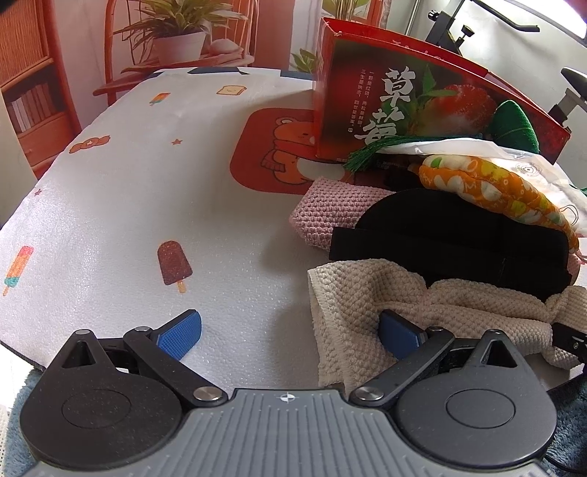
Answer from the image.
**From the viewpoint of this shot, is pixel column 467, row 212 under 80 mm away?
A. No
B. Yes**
A

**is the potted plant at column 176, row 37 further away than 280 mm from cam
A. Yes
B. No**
A

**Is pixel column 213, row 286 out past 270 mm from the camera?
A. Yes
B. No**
B

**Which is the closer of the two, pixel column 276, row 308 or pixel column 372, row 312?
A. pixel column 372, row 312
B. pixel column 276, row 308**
A

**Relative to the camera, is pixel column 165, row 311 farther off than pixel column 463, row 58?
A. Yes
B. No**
B

